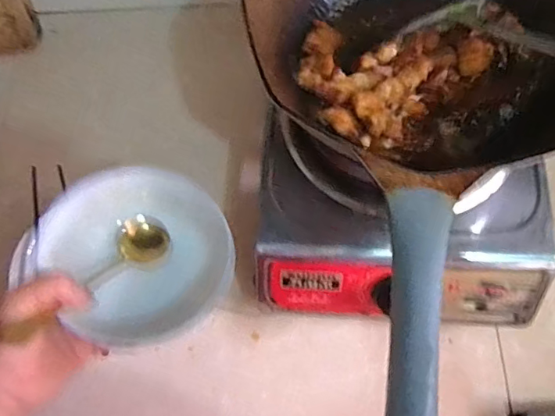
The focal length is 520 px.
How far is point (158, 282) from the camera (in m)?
0.371
